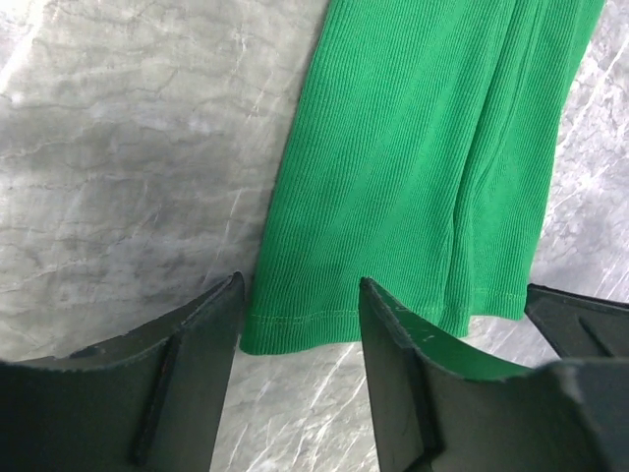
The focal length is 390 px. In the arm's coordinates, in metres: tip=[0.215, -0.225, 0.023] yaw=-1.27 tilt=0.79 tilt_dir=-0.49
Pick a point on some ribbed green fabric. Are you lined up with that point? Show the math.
Ribbed green fabric: pixel (414, 182)
Where the gripper would land if lowered straight down: (290, 279)
Offset right in the picture ≈ 0.068 m
Offset up in the picture ≈ 0.031 m
Picture right, in the arm's axes = (cos(yaw), sin(yaw)) = (cos(-1.27), sin(-1.27)) = (0.296, -0.955)
Picture up, in the arm's axes = (-sin(yaw), cos(yaw)) = (0.955, 0.296)
Move = offset right · picture right + offset up · picture up = 0.068 · (0.296, -0.955) + 0.031 · (0.955, 0.296) = (0.050, -0.056) m
Target = tip + move = (0.215, -0.225) + (0.050, -0.056) = (0.265, -0.281) m
Length of the move = √(0.050² + (-0.056)²) = 0.075 m
Lined up (within 0.02 m)? 0.075 ≥ 0.02, so no
